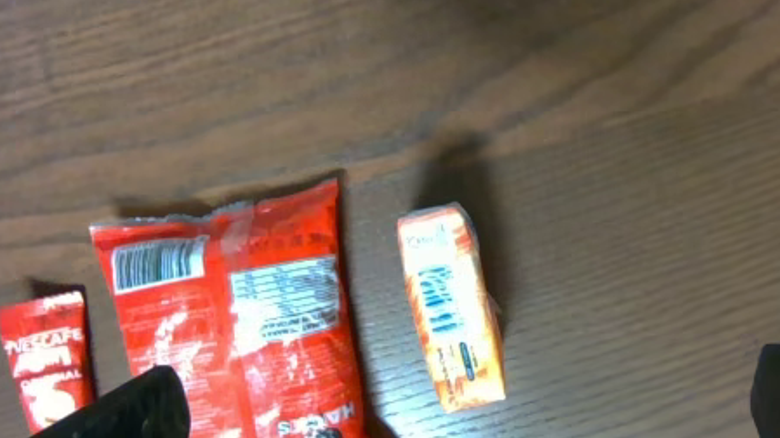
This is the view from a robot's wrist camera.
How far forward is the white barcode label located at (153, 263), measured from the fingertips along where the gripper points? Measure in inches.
~5.1 in
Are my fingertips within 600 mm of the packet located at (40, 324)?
yes
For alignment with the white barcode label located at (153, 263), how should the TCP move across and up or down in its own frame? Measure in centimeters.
left 12.7 cm, down 5.1 cm
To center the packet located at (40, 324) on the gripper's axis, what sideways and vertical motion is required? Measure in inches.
left 7.6 in, down 3.5 in
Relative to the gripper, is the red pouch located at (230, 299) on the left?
yes
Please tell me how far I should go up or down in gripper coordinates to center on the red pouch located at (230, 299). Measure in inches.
down 2.5 in
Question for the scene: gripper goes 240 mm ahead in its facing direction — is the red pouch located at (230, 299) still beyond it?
no
